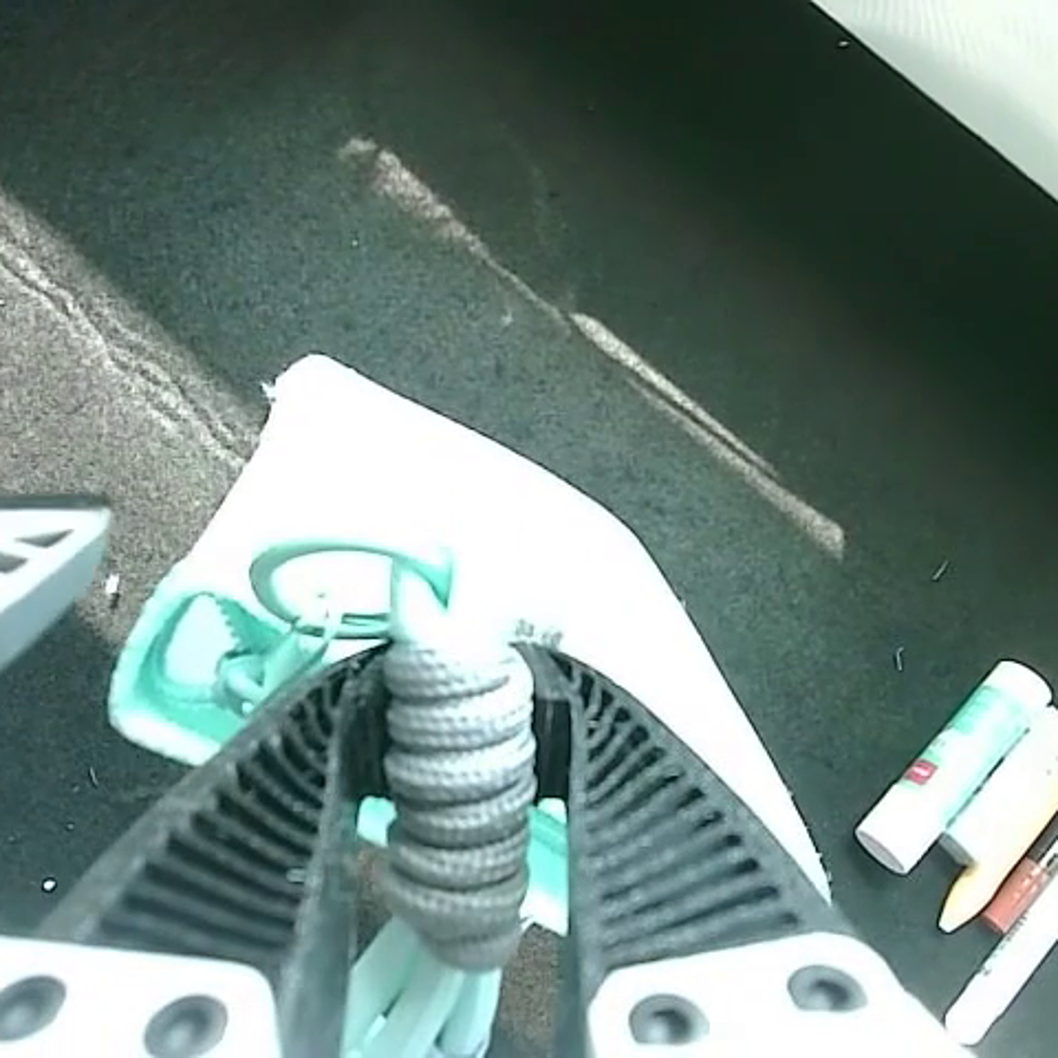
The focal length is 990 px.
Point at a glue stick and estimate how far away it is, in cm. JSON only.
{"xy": [907, 821], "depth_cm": 33.9}
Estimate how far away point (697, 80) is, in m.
0.41
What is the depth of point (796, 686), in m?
0.35
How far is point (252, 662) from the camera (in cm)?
16.7
